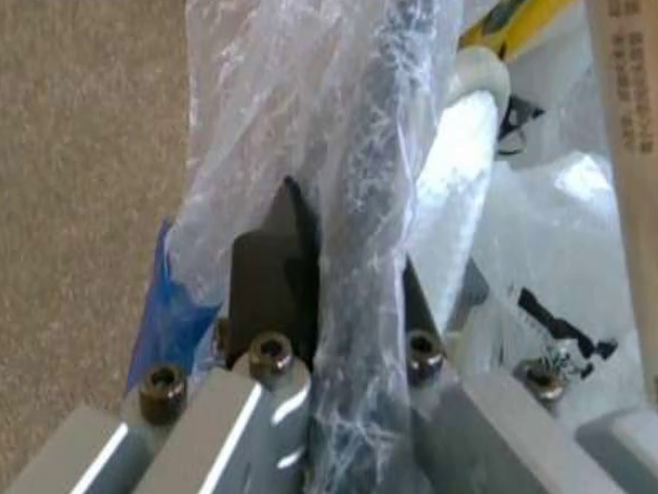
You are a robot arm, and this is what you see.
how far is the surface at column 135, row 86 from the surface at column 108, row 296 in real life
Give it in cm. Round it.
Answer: 14
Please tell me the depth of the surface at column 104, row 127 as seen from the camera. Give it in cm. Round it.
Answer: 40
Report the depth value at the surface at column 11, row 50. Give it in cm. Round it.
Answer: 41
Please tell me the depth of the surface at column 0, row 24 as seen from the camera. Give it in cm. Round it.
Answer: 41
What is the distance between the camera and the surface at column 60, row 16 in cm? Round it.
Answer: 43
